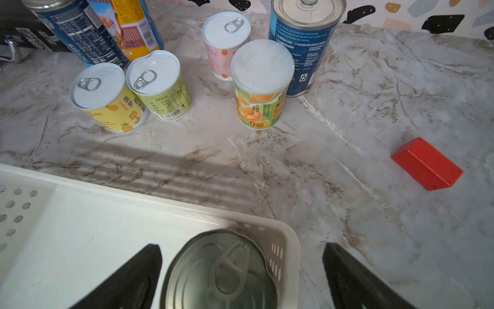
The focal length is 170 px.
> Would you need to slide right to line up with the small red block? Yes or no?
Yes.
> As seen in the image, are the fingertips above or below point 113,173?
Below.
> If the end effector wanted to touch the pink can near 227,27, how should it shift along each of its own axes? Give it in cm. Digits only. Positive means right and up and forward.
-2.8, 13.1, 25.9
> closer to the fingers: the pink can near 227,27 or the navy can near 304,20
navy can
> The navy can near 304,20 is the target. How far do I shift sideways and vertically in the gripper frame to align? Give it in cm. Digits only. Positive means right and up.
6.7, 12.5
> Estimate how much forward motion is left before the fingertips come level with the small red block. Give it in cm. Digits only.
11.6
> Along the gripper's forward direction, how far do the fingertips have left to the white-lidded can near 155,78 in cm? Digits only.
19.0
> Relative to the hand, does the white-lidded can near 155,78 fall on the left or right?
left
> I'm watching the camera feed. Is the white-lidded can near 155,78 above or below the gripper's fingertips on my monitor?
Above.
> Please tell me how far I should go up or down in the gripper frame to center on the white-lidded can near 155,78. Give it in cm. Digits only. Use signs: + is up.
6.7
